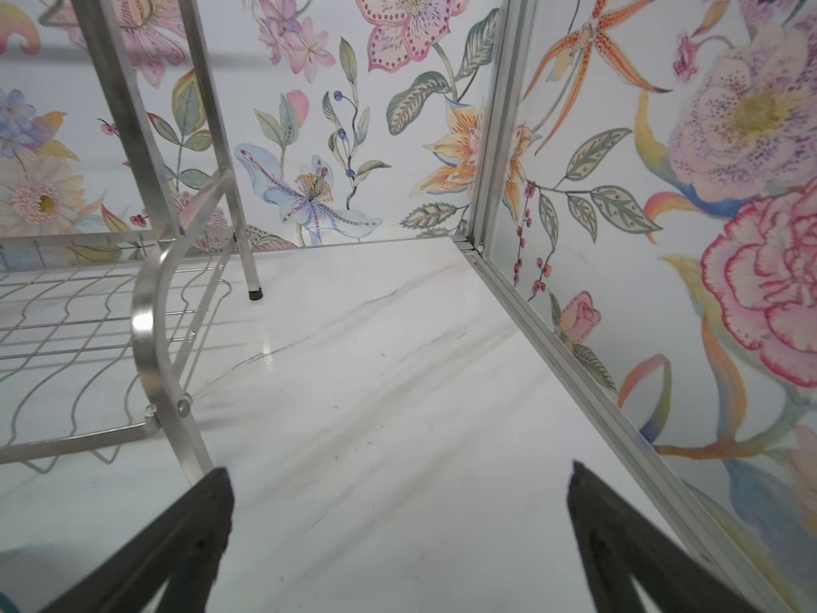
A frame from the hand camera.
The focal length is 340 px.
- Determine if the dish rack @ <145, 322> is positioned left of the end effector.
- yes
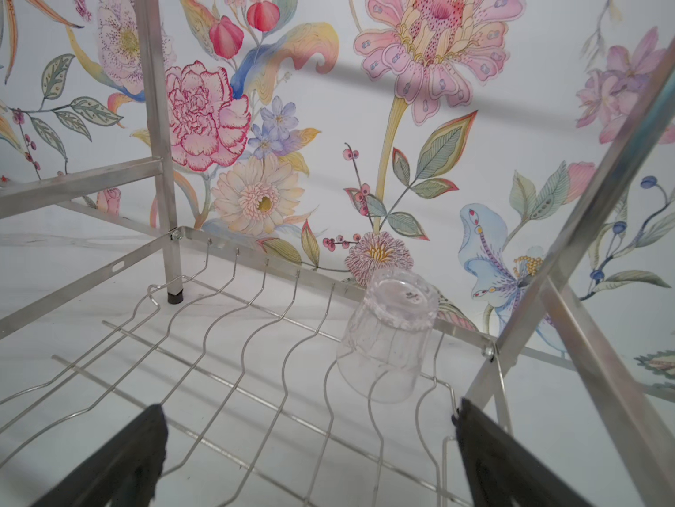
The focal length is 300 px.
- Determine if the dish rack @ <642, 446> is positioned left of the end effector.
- no
